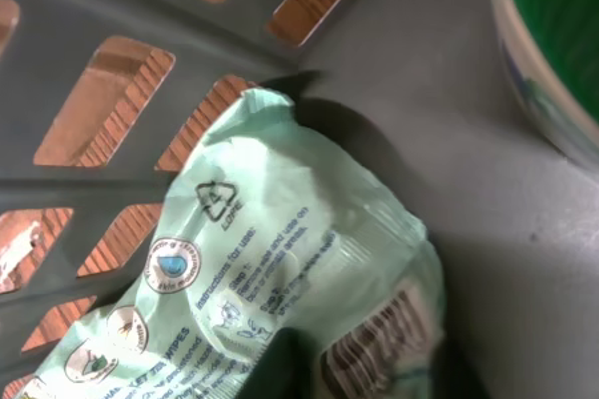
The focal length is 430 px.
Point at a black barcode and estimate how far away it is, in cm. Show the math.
Location: (360, 359)
Edge pixels: (329, 390), (420, 319)
Span in pixels = sqrt((420 - 329)**2 + (390 - 319)**2) = 115 px
Real span ~ 2.2 cm
Depth = focal length * real span / span in pixels = 430 * 2.2 / 115 = 8.2 cm
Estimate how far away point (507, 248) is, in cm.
9.2
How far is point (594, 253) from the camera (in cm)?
8.6
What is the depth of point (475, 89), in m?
0.091
